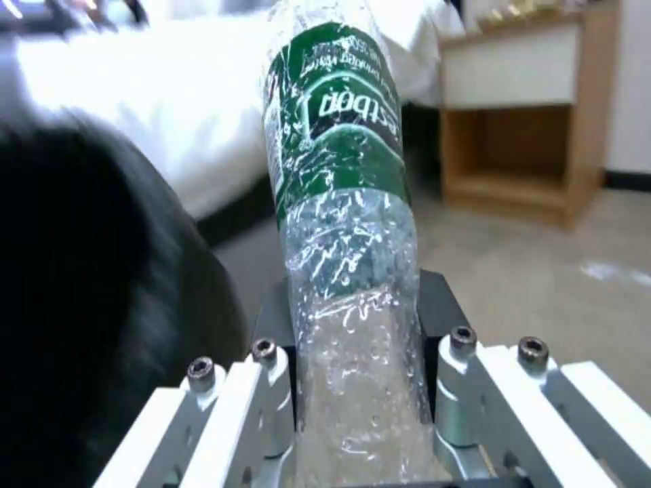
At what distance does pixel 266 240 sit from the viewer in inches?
32.24

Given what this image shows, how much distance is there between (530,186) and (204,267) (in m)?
1.128

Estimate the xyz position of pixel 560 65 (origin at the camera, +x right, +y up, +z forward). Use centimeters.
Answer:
(59.7, 33.4, 84.2)

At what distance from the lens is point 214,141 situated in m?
0.655

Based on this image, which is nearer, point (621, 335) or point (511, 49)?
point (621, 335)

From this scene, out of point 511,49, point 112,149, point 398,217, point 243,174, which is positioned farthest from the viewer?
point 511,49

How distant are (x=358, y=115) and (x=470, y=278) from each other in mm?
855

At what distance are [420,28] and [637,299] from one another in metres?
0.668

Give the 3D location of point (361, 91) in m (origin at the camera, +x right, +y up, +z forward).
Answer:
(0.012, 0.037, 0.109)

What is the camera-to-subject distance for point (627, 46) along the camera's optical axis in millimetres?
973

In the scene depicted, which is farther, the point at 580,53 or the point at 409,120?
the point at 409,120

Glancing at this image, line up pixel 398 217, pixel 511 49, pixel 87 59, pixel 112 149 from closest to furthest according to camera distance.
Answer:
pixel 398 217, pixel 112 149, pixel 87 59, pixel 511 49

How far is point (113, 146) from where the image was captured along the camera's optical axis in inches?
8.83

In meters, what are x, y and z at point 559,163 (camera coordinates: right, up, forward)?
(0.809, 0.200, 1.149)

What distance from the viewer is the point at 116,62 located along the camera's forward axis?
0.569 metres

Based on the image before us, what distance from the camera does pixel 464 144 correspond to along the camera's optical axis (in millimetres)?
1202

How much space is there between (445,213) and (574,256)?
0.424 m

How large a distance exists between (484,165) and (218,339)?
4.206ft

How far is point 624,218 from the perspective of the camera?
3.102 feet

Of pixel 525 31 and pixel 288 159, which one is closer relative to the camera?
pixel 288 159

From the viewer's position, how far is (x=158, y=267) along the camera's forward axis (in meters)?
0.224

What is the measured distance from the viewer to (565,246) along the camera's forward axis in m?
0.897

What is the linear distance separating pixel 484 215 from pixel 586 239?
0.292 meters
